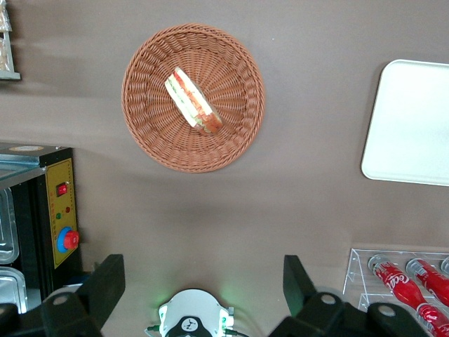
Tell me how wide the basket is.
Approx. 11.5 in.
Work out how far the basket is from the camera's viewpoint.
Approx. 23.7 in.
